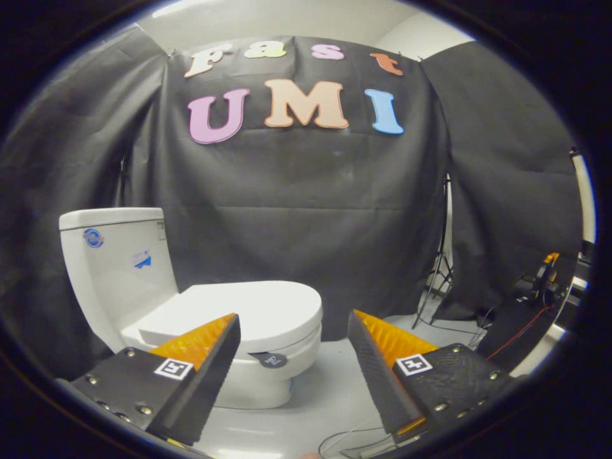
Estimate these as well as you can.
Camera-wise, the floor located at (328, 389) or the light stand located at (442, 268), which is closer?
the floor

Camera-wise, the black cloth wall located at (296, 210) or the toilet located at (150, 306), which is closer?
the toilet

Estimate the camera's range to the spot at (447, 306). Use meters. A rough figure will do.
1.00 meters

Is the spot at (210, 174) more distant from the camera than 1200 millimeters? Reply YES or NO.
NO

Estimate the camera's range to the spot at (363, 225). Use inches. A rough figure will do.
33 inches

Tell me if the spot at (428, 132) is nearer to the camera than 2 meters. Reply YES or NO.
YES

